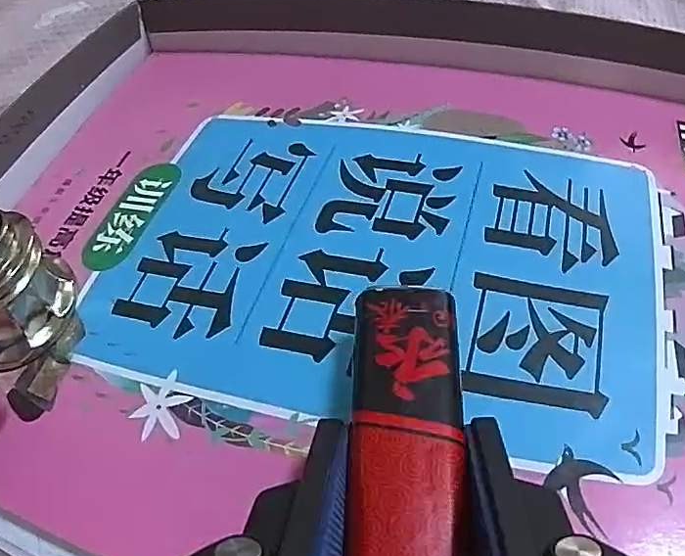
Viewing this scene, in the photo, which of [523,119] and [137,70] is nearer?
[523,119]

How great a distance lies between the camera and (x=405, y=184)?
0.190m

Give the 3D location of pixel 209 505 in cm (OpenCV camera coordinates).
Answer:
(-3.1, 5.2, 12.8)

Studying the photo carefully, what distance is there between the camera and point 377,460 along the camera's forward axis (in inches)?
4.30

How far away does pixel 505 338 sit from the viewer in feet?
0.488

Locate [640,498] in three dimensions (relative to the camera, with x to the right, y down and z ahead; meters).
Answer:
(0.065, 0.050, 0.116)

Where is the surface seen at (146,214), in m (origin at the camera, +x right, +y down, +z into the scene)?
(-0.067, -0.021, 0.196)

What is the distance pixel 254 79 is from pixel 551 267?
5.93 inches

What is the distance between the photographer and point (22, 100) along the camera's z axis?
0.211 meters

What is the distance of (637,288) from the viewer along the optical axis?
0.153m

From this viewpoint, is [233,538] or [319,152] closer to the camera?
[233,538]

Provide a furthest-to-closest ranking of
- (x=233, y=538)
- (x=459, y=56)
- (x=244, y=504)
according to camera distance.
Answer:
(x=459, y=56) > (x=244, y=504) > (x=233, y=538)

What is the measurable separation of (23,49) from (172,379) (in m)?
0.260

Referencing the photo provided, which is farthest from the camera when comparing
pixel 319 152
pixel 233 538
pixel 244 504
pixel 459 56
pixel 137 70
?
pixel 137 70

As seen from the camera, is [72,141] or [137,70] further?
[137,70]

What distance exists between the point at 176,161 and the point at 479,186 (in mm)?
110

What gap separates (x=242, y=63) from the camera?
25.4 cm

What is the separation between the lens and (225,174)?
20.5 cm

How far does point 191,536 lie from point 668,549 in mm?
106

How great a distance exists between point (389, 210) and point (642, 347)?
0.278 ft

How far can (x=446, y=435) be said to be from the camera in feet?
0.367

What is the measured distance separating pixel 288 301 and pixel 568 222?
8.7 cm

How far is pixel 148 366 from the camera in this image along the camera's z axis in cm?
15.5
